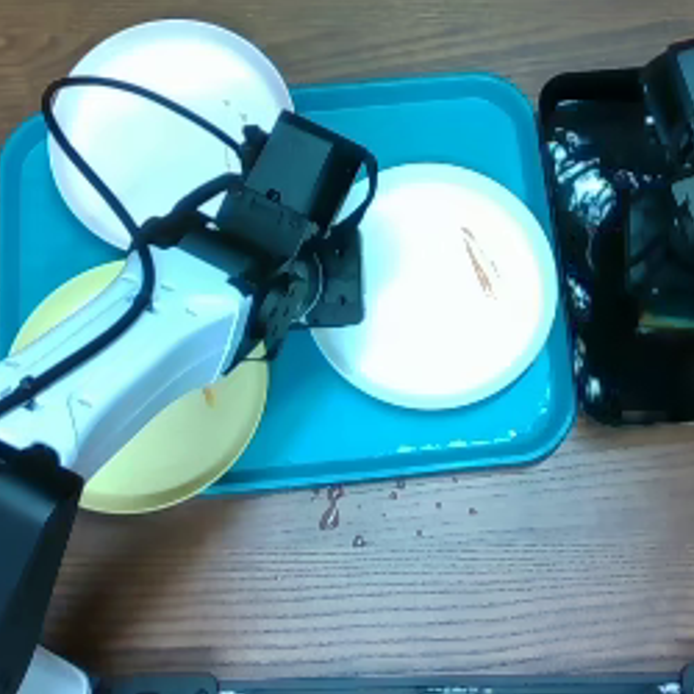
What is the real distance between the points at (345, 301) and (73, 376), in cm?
32.0
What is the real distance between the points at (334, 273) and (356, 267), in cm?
1.5
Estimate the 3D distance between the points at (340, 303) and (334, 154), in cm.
14.1
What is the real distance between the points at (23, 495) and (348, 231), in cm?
39.9
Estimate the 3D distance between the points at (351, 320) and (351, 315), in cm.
0.4
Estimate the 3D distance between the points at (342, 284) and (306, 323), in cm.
3.4
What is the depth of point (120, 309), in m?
0.564
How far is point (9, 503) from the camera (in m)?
0.440
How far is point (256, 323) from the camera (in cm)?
64.7
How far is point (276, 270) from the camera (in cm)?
63.9
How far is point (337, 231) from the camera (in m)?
0.816
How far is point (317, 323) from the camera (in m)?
0.815
